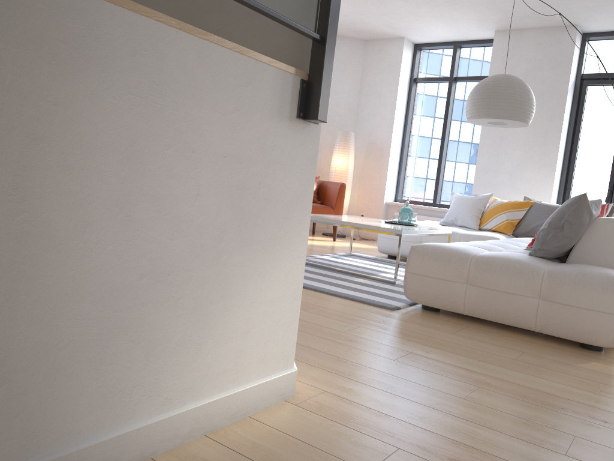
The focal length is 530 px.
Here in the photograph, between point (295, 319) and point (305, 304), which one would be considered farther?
point (305, 304)

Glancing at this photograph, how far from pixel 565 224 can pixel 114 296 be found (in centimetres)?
282

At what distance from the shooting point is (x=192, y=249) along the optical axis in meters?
1.35

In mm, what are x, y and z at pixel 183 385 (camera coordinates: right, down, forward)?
(-324, 404, 1392)

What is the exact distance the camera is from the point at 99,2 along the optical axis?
3.47ft

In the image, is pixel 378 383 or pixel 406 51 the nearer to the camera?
pixel 378 383

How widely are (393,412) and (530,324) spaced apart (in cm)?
157

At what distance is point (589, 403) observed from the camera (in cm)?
207

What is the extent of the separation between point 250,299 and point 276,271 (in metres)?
0.13

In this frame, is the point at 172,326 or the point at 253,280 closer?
the point at 172,326

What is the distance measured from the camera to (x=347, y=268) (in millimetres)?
4798

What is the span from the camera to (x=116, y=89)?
3.66 ft

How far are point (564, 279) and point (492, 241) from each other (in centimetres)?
160

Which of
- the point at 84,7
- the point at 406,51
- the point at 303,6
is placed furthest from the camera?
the point at 406,51

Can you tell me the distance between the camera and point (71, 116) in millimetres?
1042

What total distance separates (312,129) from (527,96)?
3.53 m

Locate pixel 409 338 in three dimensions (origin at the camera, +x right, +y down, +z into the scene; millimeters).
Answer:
(521, 549, 2710)

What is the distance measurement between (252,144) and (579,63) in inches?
261

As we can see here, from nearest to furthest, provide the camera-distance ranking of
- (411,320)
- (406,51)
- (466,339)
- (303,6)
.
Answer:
(303,6) → (466,339) → (411,320) → (406,51)

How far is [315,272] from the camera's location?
4.33 m

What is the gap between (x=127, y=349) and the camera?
4.04 ft

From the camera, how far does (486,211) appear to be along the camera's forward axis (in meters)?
5.96

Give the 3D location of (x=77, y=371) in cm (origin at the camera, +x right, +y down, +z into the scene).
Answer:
(-49, 30, 113)
